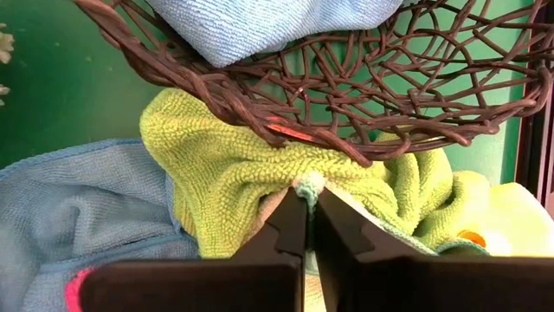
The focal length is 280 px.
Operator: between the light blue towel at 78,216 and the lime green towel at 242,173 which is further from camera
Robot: light blue towel
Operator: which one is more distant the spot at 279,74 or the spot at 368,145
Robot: spot at 279,74
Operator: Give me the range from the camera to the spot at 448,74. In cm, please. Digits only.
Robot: 19.2
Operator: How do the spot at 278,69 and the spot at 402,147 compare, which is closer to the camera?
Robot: spot at 402,147
